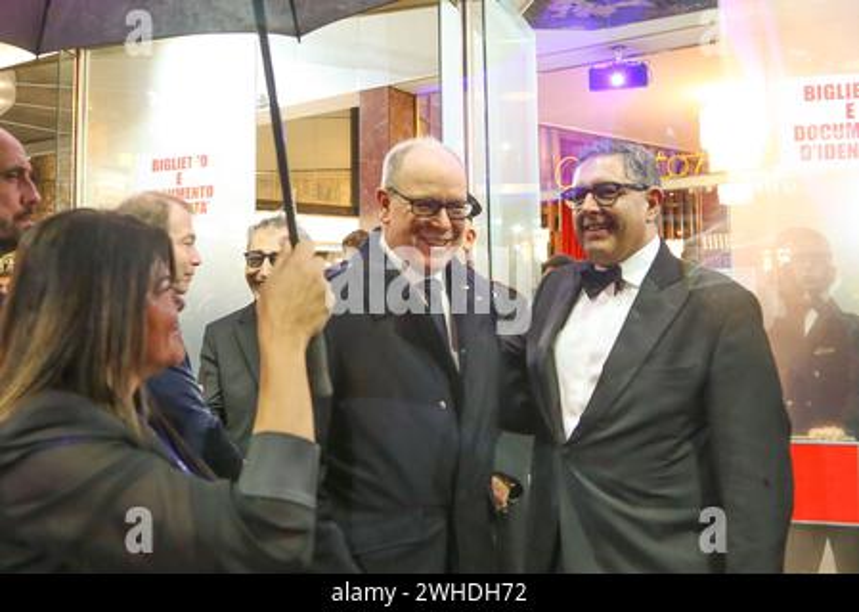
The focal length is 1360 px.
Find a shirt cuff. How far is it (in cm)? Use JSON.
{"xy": [282, 469], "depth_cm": 194.3}
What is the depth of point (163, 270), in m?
1.98
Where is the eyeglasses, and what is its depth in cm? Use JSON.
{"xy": [435, 205], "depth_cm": 234.2}
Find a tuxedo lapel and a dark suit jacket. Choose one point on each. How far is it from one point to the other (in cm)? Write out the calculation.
Tuxedo lapel: at (638, 333), depth: about 239.1 cm
Dark suit jacket: at (410, 427), depth: about 233.7 cm
Gap in the image plane: about 43.1 cm
Depth gap = 239.1 - 233.7 = 5.4 cm
Straight-line distance = sqrt(gap in the image plane^2 + depth gap^2) = sqrt(43.1^2 + 5.4^2) = 43.4 cm
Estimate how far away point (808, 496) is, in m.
3.57
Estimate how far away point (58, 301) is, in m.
1.89
